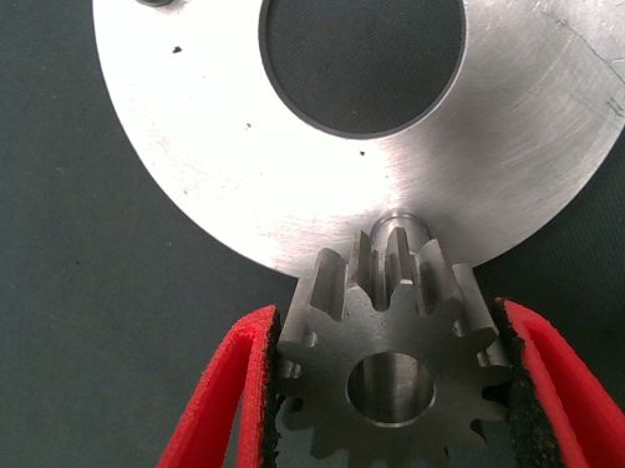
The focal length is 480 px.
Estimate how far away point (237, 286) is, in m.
0.15
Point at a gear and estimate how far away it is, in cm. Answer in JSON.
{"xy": [390, 347], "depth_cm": 8.1}
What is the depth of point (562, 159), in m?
0.12
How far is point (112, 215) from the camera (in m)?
0.14
